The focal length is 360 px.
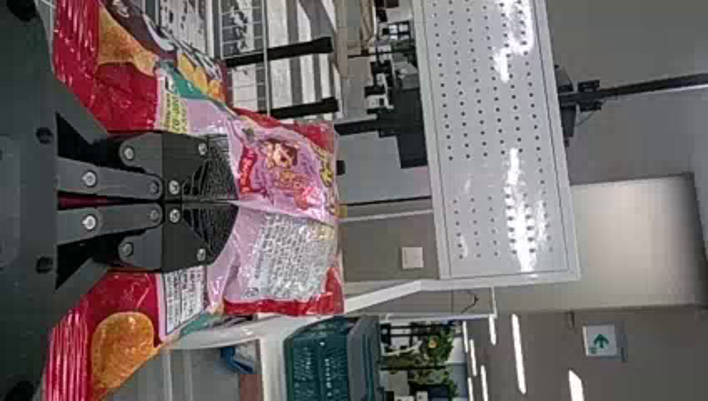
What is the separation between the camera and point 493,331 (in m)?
2.896

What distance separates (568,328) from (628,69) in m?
1.925

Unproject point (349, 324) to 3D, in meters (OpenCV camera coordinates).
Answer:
(-0.033, 0.427, 1.226)

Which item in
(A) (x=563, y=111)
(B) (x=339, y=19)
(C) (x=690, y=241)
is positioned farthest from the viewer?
(B) (x=339, y=19)

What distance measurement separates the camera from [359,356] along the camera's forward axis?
105.2cm

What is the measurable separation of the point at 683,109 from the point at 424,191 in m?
1.498

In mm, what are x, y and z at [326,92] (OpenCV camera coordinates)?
(-491, -1579, 5391)

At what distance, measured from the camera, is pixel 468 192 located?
0.531 metres

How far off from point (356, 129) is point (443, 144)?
0.977 metres

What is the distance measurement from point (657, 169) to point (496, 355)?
5.702 feet

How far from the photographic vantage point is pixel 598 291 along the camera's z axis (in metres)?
1.962

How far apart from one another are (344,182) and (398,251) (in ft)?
1.725

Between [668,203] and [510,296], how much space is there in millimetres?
982

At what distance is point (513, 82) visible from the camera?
53.8cm

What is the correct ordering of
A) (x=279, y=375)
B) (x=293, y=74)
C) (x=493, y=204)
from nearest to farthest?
(x=493, y=204) → (x=279, y=375) → (x=293, y=74)

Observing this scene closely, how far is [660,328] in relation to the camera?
8.661 ft

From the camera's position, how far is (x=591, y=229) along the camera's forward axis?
1997 mm

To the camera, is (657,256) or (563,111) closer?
(563,111)

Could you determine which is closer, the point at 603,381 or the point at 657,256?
the point at 657,256

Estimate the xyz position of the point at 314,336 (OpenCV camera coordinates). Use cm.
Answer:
(-13.6, 41.9, 110.0)

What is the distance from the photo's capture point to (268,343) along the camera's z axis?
102.8 centimetres

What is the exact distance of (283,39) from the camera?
12.232 feet

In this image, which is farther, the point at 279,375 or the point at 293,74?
the point at 293,74
